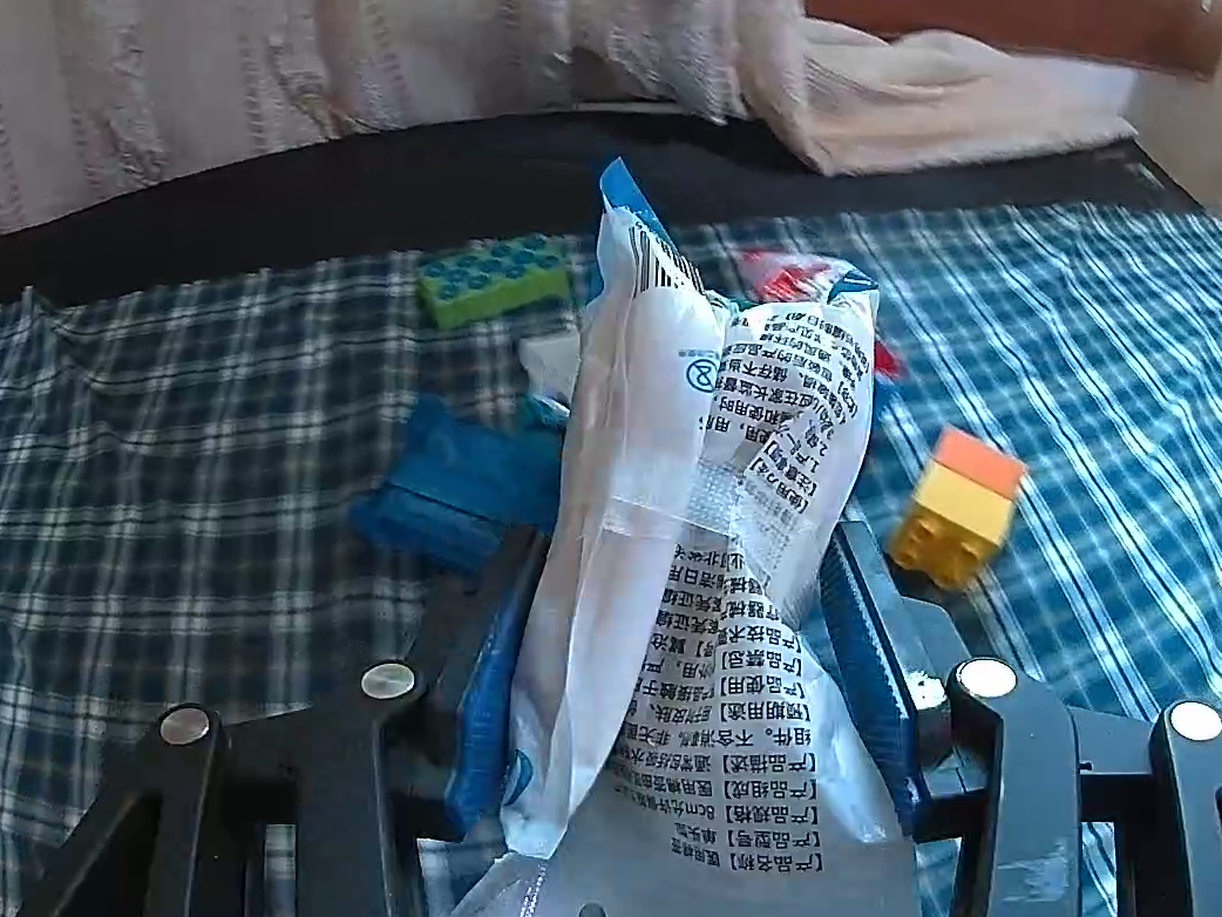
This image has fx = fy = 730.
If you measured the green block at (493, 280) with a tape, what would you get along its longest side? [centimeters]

Approximately 7 centimeters.

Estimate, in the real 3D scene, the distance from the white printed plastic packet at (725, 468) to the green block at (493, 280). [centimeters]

Estimated: 22 centimeters.

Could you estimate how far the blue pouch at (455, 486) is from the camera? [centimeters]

That's 21 centimeters.

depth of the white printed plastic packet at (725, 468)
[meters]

0.10 meters or so.

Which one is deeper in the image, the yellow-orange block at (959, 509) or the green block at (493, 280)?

I think the green block.

